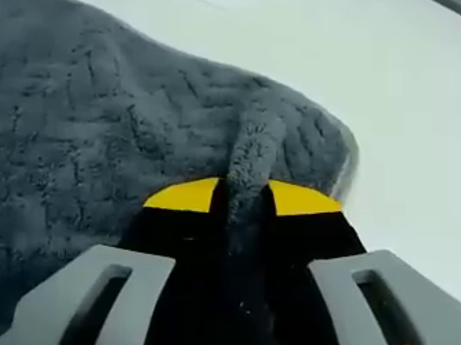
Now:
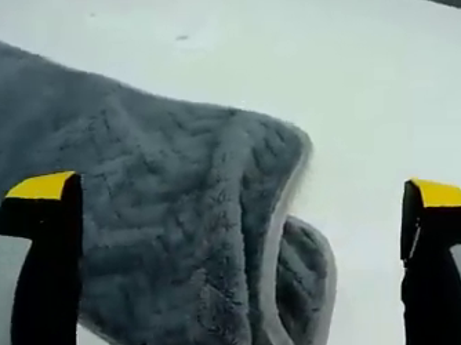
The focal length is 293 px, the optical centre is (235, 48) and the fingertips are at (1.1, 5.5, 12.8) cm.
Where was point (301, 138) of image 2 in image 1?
[345, 137]
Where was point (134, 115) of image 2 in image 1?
[133, 64]
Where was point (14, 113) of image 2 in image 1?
out of view
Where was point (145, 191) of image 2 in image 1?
[131, 180]
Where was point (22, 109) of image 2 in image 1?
out of view
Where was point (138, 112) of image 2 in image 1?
[138, 62]
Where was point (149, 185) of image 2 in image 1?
[139, 173]
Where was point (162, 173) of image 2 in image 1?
[159, 155]
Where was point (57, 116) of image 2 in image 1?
[30, 51]
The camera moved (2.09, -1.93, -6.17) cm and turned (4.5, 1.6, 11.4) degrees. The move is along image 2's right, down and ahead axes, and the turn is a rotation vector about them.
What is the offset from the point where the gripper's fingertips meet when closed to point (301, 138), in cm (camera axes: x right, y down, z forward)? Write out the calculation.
Same point in image 1: (345, 137)
Lens distortion: too large to triangulate
Depth by eye ≈ 23.0 cm
Right of the camera ≈ 5.4 cm
Down from the camera ≈ 7.4 cm
From the fingertips = (right, down, depth) − fingertips = (5.4, 7.4, 23.0) − (1.1, 5.5, 12.8) = (4.3, 1.9, 10.2) cm
Between the fingers? no
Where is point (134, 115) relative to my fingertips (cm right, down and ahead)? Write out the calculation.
Same point in image 1: (133, 64)
Lens distortion: small
Without the rotation = (133, 64) rotated by (-4.5, -1.6, -11.4) degrees = (130, 109)
Disparity in y = 109 − 115 = -6 px, too small to triangulate
Depth by eye ≈ 24.4 cm
Right of the camera ≈ -9.0 cm
Down from the camera ≈ 5.9 cm
From the fingertips = (right, down, depth) − fingertips = (-9.0, 5.9, 24.4) − (1.1, 5.5, 12.8) = (-10.1, 0.4, 11.6) cm
Between the fingers? no
